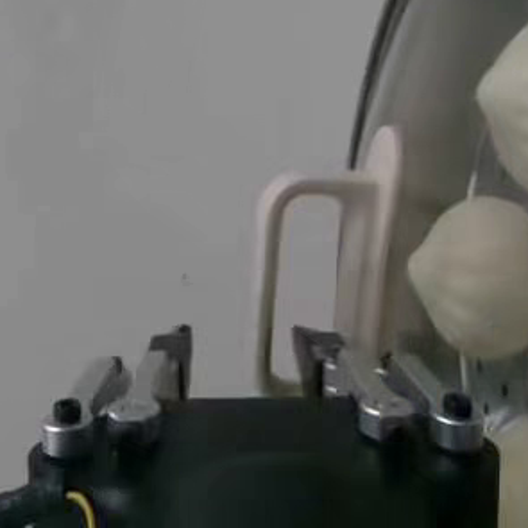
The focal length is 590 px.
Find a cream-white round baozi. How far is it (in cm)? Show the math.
Position in the image: (476, 265)
Edge pixels: (450, 208), (520, 349)
Size in the image = sqrt((520 - 450)^2 + (349 - 208)^2) = 157 px
Actual size: about 7.0 cm
Distance from the camera = focal length * actual size / size in the image = 590 * 7.0 / 157 = 26.3 cm
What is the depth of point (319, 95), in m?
0.53
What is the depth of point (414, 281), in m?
0.29
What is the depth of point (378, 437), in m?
0.15
